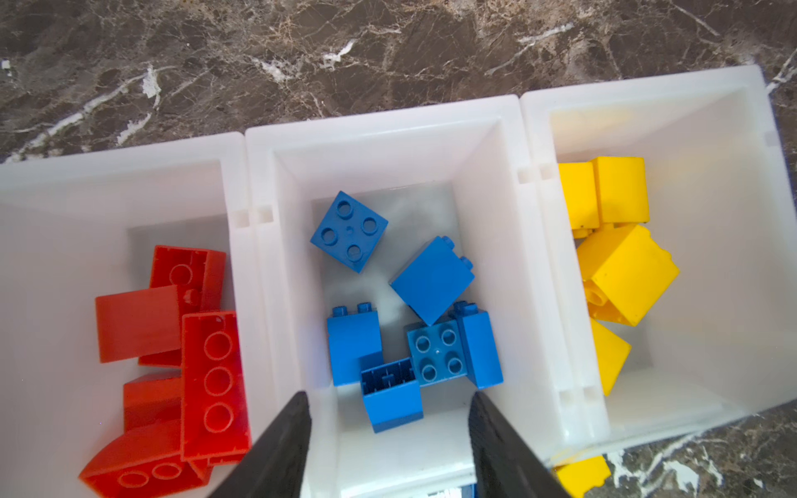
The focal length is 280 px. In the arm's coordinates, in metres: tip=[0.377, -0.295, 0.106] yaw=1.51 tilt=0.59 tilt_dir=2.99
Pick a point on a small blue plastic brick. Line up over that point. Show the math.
Small blue plastic brick: at (350, 230)
Where the gripper would land: (378, 354)
Gap right in the image ≈ -0.016 m
Gap up in the image ≈ 0.066 m
Image right, in the arm's axes = (cos(yaw), sin(yaw)) = (cos(1.51), sin(1.51)) = (0.061, 0.998)
Image up, in the arm's axes = (-sin(yaw), cos(yaw)) = (-0.998, 0.061)
Move = gap right · image right + gap up · image up = -0.016 · (0.061, 0.998) + 0.066 · (-0.998, 0.061) = (-0.067, -0.012) m
Target = tip + move = (0.377, -0.295) + (-0.067, -0.012) = (0.310, -0.307) m
Distance to move = √((-0.067)² + (-0.012)²) = 0.068 m
Lined up before moving (within 0.02 m)? 0.068 ≥ 0.02, so no
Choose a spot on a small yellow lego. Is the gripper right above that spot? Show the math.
Small yellow lego: at (629, 270)
Where the gripper would land: (378, 354)
Gap right in the image ≈ 0.125 m
Gap up in the image ≈ 0.046 m
Image right, in the arm's axes = (cos(yaw), sin(yaw)) = (cos(1.51), sin(1.51)) = (0.061, 0.998)
Image up, in the arm's axes = (-sin(yaw), cos(yaw)) = (-0.998, 0.061)
Move = gap right · image right + gap up · image up = 0.125 · (0.061, 0.998) + 0.046 · (-0.998, 0.061) = (-0.038, 0.128) m
Target = tip + move = (0.377, -0.295) + (-0.038, 0.128) = (0.339, -0.167) m
Distance to move = √((-0.038)² + 0.128²) = 0.134 m
Lined up (within 0.02 m)? 0.134 ≥ 0.02, so no
